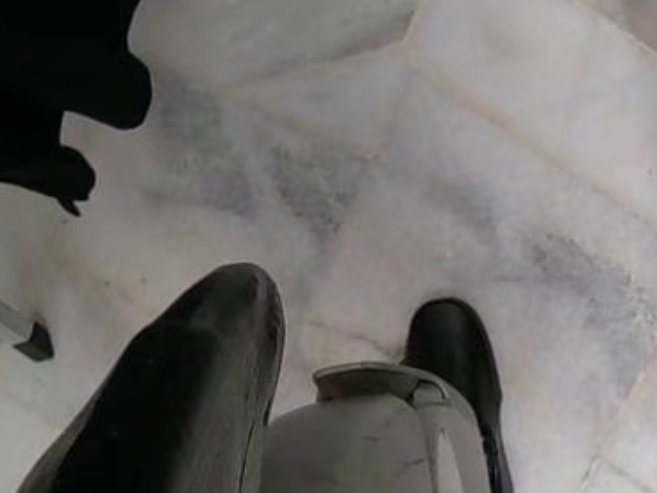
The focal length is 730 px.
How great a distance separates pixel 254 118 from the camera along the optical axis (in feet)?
2.22

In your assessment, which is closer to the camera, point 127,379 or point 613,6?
point 127,379

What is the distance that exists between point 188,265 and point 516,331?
0.31m

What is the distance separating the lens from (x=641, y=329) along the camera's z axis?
58.6 cm

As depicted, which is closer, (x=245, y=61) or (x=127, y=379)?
(x=127, y=379)

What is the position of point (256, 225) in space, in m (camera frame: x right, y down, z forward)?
(-0.065, -0.019, 0.676)

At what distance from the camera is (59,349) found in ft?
2.40

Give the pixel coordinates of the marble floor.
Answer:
(570, 58)

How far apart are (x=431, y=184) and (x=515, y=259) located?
0.10m

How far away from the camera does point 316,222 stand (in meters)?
0.66

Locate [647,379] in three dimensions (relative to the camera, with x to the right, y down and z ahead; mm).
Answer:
(266, 111, 586)

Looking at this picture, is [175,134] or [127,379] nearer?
[127,379]

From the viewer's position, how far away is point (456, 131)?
62.6cm

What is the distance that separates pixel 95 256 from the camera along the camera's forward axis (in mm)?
721

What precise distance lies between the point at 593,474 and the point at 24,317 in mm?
555

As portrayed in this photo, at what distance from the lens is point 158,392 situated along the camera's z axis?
0.07m

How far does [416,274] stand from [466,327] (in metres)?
0.07

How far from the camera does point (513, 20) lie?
61.4 centimetres
